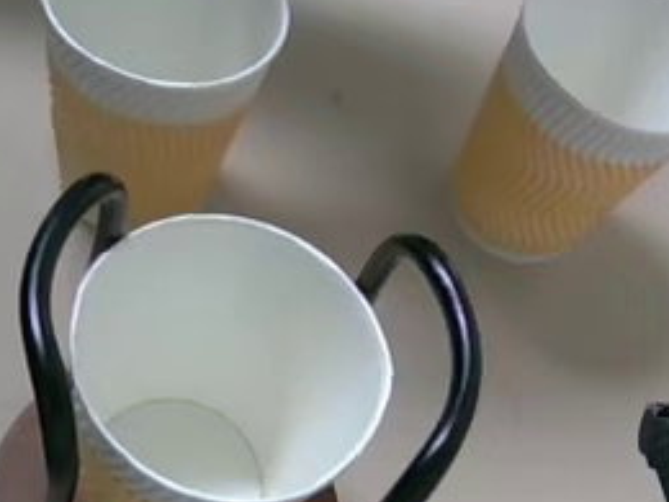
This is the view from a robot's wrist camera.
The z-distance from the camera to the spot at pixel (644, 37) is 0.36 m.
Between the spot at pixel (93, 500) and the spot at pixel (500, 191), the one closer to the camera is the spot at pixel (93, 500).
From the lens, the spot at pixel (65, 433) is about 0.18 m away.
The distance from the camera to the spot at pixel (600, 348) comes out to 0.38 m.
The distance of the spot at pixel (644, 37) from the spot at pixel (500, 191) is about 0.07 m.
